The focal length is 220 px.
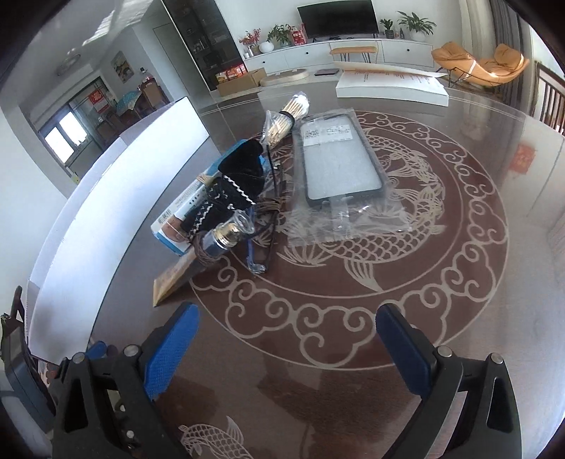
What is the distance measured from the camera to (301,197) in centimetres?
20.8

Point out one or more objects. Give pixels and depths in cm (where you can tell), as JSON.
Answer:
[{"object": "brown patterned table", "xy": [459, 246], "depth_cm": 13.3}, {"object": "clear bag", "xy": [341, 166]}]

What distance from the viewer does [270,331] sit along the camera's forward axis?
147 mm

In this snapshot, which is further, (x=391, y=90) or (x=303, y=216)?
(x=391, y=90)

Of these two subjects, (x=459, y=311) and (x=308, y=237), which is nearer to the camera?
(x=459, y=311)

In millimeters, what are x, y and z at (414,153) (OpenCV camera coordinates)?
(145, -101, 199)

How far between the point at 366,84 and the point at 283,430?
461 mm

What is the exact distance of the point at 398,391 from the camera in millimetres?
99

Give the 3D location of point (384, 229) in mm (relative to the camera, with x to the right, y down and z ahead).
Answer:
(80, -11, 163)

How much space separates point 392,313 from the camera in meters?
0.095

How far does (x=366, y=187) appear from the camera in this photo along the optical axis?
0.178 m

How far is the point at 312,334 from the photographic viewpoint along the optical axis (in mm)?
138

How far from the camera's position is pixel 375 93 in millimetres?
288

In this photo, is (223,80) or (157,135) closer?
(157,135)

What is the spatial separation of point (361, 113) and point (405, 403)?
346 millimetres

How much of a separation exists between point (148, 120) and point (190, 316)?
0.476m

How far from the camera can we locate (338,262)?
0.161 meters

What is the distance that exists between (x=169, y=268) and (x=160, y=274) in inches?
0.79
